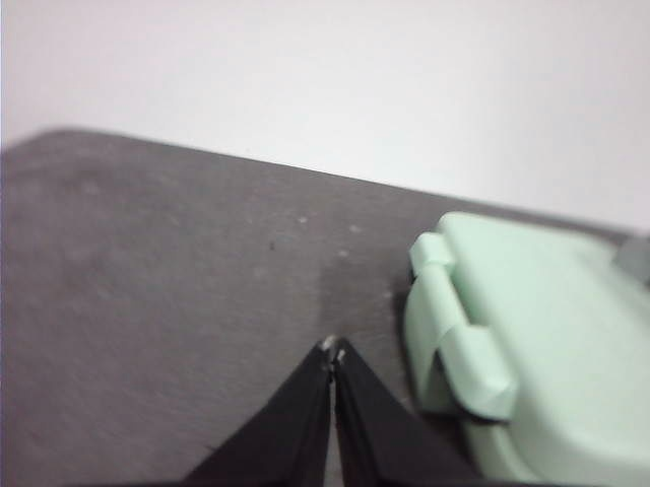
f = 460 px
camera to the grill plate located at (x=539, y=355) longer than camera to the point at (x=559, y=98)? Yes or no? No.
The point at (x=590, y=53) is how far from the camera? 65.8 cm from the camera.
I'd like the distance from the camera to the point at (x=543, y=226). The depth is 69.5 cm.
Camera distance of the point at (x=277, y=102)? Its depth is about 68.2 cm.
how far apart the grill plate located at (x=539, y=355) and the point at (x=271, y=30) Looks like 56.2 cm.
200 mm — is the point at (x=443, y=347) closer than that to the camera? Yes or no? No.
